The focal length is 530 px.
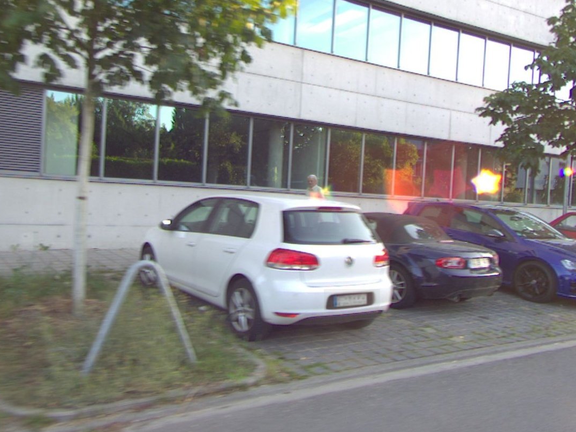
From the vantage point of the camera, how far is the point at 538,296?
350 inches

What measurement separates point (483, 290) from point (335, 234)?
3.24 metres

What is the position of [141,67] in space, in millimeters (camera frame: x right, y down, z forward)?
(-1566, -1518, 5446)

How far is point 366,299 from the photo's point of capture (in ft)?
18.4

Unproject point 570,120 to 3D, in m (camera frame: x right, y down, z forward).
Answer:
(5.73, -1.90, 11.58)

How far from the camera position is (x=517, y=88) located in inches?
454

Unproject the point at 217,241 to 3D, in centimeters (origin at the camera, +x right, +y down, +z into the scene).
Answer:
(-80, 27, 585)

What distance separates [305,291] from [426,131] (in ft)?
40.4

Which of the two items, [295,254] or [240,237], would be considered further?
[240,237]

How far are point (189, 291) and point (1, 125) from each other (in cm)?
604

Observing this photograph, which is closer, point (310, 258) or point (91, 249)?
point (310, 258)

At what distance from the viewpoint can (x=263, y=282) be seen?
205 inches

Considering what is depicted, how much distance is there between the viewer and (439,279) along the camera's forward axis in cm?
724

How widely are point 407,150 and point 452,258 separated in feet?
138

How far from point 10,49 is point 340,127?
1126 centimetres

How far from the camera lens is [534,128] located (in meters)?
11.2

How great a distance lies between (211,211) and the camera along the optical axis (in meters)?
6.24

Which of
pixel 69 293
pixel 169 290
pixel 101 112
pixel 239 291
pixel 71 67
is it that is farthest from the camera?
pixel 101 112

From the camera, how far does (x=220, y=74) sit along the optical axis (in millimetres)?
5019

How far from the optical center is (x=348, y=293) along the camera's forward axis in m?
5.40

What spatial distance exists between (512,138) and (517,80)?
1.80 meters

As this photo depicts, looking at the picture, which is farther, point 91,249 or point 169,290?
point 91,249

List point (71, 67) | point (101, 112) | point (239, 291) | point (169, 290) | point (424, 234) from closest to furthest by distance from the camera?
point (71, 67)
point (239, 291)
point (169, 290)
point (424, 234)
point (101, 112)
